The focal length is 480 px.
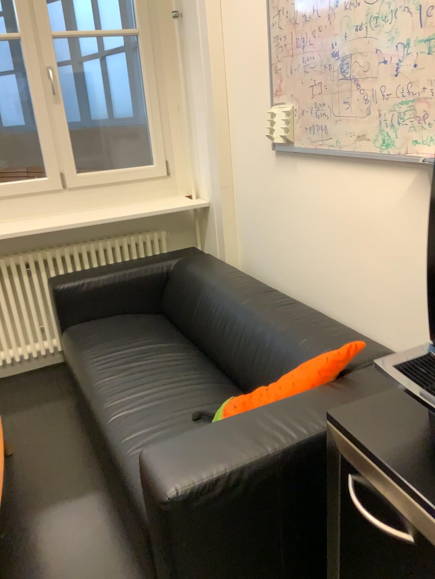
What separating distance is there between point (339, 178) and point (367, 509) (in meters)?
1.11

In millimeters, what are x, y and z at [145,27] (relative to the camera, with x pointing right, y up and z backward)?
(-401, 1438, -2711)

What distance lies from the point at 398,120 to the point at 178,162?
5.79ft

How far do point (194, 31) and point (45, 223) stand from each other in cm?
126

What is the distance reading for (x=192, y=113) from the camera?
2701 millimetres

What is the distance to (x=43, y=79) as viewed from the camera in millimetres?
2549

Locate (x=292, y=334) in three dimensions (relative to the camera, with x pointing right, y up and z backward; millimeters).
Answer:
(266, -182, -1700)

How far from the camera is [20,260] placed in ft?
8.52

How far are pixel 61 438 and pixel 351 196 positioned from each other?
5.53ft

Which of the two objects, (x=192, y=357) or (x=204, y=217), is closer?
(x=192, y=357)

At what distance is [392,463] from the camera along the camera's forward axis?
70 cm

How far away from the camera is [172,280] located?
256 cm

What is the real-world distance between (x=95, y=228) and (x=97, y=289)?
16.8 inches

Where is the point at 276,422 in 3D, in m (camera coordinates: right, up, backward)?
(0.15, -0.36, -1.23)

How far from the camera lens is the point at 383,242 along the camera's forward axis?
1.48 metres

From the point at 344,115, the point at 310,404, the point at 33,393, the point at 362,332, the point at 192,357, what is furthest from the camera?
the point at 33,393

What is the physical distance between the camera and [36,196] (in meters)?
2.71

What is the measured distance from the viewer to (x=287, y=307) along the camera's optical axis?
1.90m

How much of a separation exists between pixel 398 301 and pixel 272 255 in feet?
2.61

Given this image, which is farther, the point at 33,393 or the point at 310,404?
the point at 33,393

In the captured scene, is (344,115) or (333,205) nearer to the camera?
(344,115)

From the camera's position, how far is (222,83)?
2262 millimetres

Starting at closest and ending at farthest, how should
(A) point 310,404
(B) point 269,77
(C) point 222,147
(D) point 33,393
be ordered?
1. (A) point 310,404
2. (B) point 269,77
3. (C) point 222,147
4. (D) point 33,393
